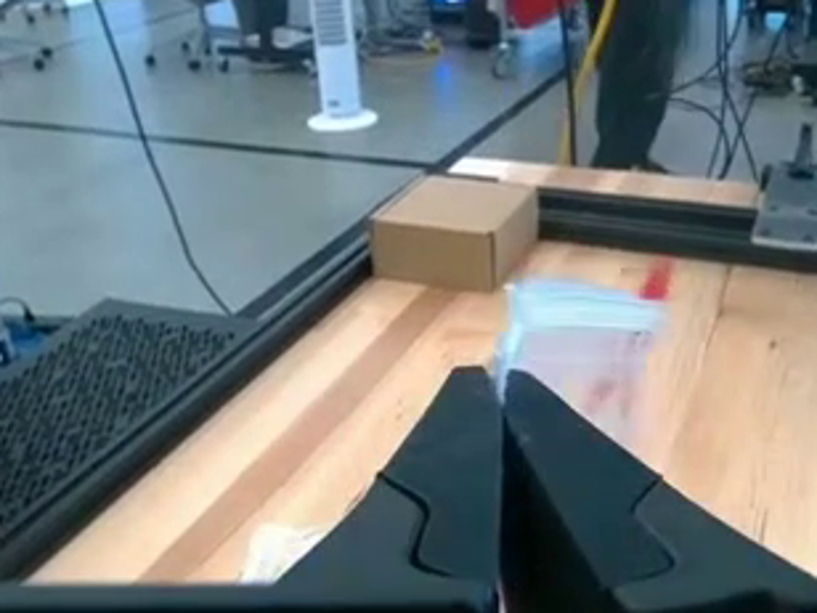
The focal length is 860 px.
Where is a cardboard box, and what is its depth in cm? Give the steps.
Location: (457, 229)
Edge pixels: (372, 223), (535, 242)
Size in pixels = sqrt((535 - 372)^2 + (242 - 223)^2) = 164 px
True size ≈ 13.7 cm
Depth = focal length * true size / size in pixels = 860 * 13.7 / 164 = 71.8 cm
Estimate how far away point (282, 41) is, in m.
4.526
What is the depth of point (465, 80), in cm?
422.4
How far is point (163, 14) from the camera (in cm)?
534.7
